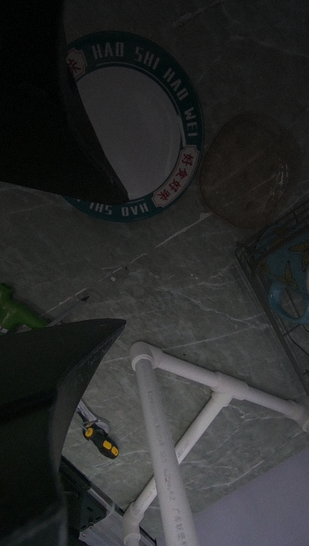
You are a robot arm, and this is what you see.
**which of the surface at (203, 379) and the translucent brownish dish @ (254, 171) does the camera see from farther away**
The surface at (203, 379)

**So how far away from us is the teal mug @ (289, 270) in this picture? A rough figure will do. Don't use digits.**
Three hundred forty-two millimetres

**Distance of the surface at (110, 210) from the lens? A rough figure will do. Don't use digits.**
Three hundred fifty-one millimetres

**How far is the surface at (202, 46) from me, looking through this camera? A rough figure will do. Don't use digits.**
Three hundred thirty-eight millimetres

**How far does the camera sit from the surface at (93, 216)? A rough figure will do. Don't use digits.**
Three hundred forty-three millimetres

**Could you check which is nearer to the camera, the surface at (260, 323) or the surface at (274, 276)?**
The surface at (274, 276)

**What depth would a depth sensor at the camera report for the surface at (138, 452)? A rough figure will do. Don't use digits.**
Five hundred thirty-two millimetres

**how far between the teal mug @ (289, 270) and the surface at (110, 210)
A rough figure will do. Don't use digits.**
Two hundred thirty-five millimetres

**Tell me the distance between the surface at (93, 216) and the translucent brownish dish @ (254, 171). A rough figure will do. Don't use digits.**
Two hundred forty millimetres

